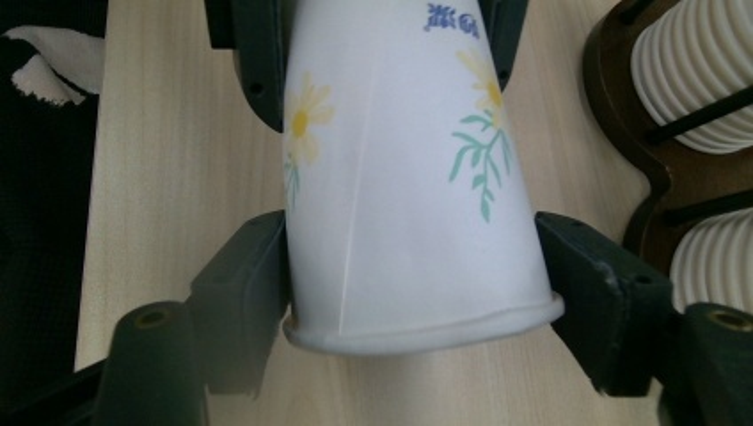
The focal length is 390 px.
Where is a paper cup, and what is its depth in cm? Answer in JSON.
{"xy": [420, 270], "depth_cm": 5.8}
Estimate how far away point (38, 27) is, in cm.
23.5
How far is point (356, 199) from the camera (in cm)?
6.2
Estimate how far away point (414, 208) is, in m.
0.06
